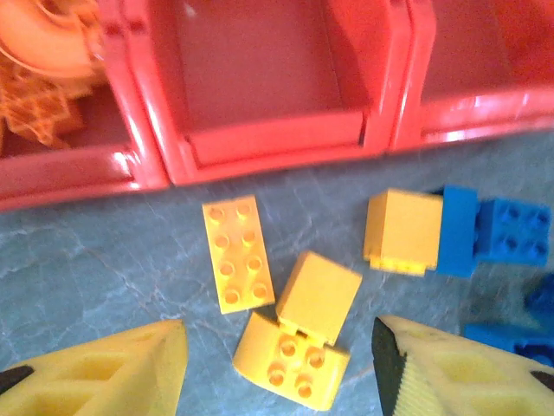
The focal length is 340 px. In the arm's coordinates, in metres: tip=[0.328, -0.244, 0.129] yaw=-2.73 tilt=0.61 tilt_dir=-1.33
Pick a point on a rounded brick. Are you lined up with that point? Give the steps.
Rounded brick: at (289, 367)
Spot straight below the gripper: (258, 297)
Gap right in the image ≈ 0.016 m
Gap up in the image ≈ -0.036 m
Image right, in the arm's axes = (cos(yaw), sin(yaw)) = (cos(-2.73), sin(-2.73)) = (-0.916, -0.400)
Image up, in the arm's axes = (-sin(yaw), cos(yaw)) = (0.400, -0.916)
Move = gap right × image right + gap up × image up = 0.016 × (-0.916, -0.400) + (-0.036) × (0.400, -0.916) = (-0.029, 0.027) m
Target = tip + move = (0.328, -0.244) + (-0.029, 0.027) = (0.299, -0.217) m
Distance to move = √((-0.029)² + 0.027²) = 0.040 m
Lined up (within 0.02 m)? 0.040 ≥ 0.02, so no
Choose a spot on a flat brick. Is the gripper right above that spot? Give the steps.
Flat brick: at (238, 253)
Spot straight below the gripper: (258, 297)
Gap right in the image ≈ -0.011 m
Gap up in the image ≈ 0.024 m
Image right, in the arm's axes = (cos(yaw), sin(yaw)) = (cos(-2.73), sin(-2.73)) = (-0.916, -0.400)
Image up, in the arm's axes = (-sin(yaw), cos(yaw)) = (0.400, -0.916)
Move = gap right × image right + gap up × image up = -0.011 × (-0.916, -0.400) + 0.024 × (0.400, -0.916) = (0.020, -0.018) m
Target = tip + move = (0.328, -0.244) + (0.020, -0.018) = (0.348, -0.262) m
Distance to move = √(0.020² + (-0.018)²) = 0.027 m
Lined up (within 0.02 m)? 0.027 ≥ 0.02, so no
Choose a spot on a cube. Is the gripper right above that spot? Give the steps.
Cube: at (320, 293)
Spot straight below the gripper: (258, 297)
Gap right in the image ≈ 0.031 m
Gap up in the image ≈ 0.003 m
Image right, in the arm's axes = (cos(yaw), sin(yaw)) = (cos(-2.73), sin(-2.73)) = (-0.916, -0.400)
Image up, in the arm's axes = (-sin(yaw), cos(yaw)) = (0.400, -0.916)
Move = gap right × image right + gap up × image up = 0.031 × (-0.916, -0.400) + 0.003 × (0.400, -0.916) = (-0.027, -0.015) m
Target = tip + move = (0.328, -0.244) + (-0.027, -0.015) = (0.301, -0.259) m
Distance to move = √((-0.027)² + (-0.015)²) = 0.031 m
Lined up (within 0.02 m)? 0.031 ≥ 0.02, so no
